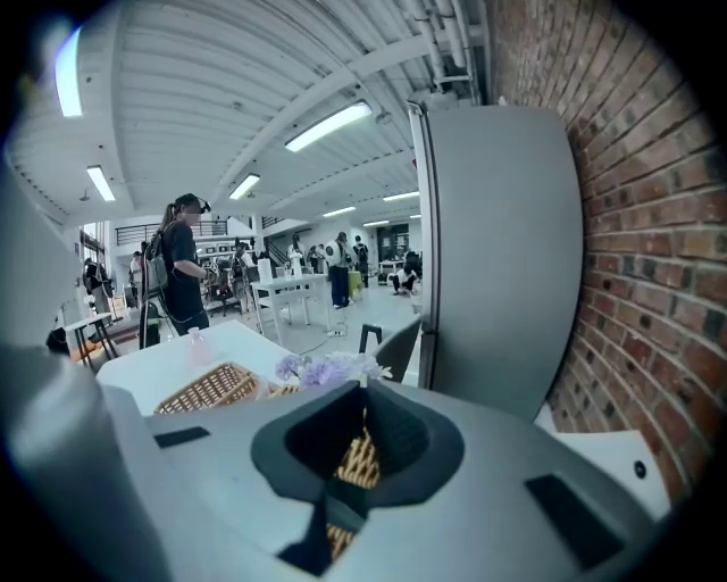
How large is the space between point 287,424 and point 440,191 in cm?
65.8

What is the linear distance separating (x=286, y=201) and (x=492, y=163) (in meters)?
5.217

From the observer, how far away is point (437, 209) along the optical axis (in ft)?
1.701

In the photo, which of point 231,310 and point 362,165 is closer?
point 362,165

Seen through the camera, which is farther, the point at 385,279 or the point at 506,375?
the point at 385,279

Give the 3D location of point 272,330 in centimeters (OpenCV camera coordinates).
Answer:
(-142.4, 55.6, 243.7)

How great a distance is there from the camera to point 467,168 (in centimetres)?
43.5

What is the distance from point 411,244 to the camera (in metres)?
4.400

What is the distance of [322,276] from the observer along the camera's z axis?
82.98 inches

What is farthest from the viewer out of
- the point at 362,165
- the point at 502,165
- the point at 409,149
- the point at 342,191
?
the point at 342,191

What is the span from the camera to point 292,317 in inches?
114.98

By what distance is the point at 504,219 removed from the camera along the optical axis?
41.9 centimetres

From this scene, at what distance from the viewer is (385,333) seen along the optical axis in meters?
0.813

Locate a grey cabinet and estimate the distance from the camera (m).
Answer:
(501,262), 0.453 m

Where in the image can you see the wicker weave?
(359, 456)

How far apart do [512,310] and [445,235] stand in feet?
1.097

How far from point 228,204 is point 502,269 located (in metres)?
5.525

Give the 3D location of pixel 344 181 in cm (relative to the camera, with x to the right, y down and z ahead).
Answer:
(-45.7, -258.9, 353.0)

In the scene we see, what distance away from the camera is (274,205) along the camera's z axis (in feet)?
14.286
